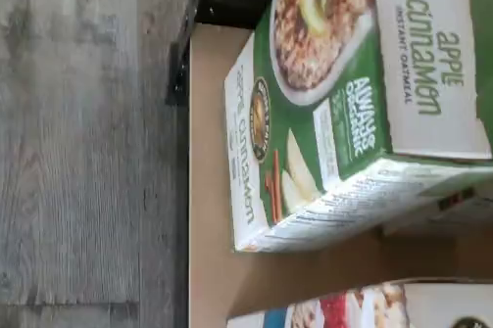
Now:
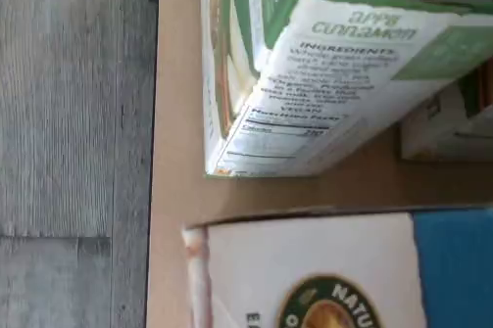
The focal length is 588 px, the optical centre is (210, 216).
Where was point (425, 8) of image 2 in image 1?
[450, 165]
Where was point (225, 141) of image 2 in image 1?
[270, 229]
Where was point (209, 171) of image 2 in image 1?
[238, 248]
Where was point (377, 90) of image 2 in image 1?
[400, 202]
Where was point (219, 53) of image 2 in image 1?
[268, 165]
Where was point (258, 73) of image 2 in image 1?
[324, 191]
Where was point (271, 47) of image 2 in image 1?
[343, 179]
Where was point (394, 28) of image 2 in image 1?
[428, 174]
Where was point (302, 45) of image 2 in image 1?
[366, 179]
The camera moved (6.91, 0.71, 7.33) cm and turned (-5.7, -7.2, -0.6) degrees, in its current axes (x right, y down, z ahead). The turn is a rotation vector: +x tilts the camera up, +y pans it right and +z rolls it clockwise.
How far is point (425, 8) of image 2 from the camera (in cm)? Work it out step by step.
In image 1: (450, 165)
Lens distortion: small
Corrected for the turn = (450, 165) rotated by (5.7, 7.2, 0.6) degrees = (547, 103)
Shift in x = 547 - 425 = 122 px
Pixels from centre = 547 - 210 = 337 px
Depth = (focal length * move right - pixels from centre * move ahead) / shift = (588 * 6.91 - 337 * 7.33) / 122 = (4063.08 - 2470.21) / 122 = 1592.87 / 122 = 13.1 cm
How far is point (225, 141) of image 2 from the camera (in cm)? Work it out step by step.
In image 1: (270, 229)
Lens distortion: small
Corrected for the turn = (270, 229) rotated by (5.7, 7.2, 0.6) degrees = (347, 171)
Shift in x = 347 - 225 = 122 px
Pixels from centre = 347 - 210 = 137 px
Depth = (focal length * move right - pixels from centre * move ahead) / shift = (588 * 6.91 - 137 * 7.33) / 122 = (4063.08 - 1004.21) / 122 = 3058.87 / 122 = 25.1 cm
